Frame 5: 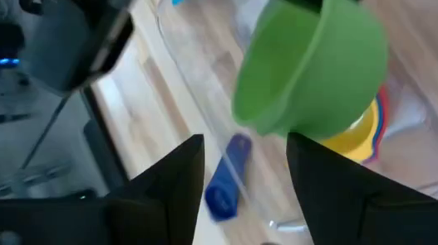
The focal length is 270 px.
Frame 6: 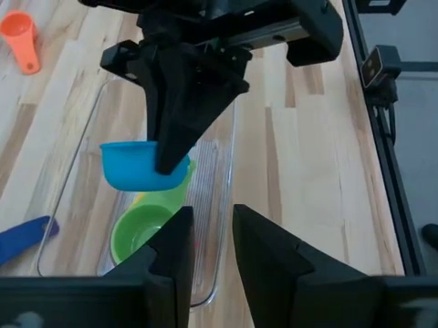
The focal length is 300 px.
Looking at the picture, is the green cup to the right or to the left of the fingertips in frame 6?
left

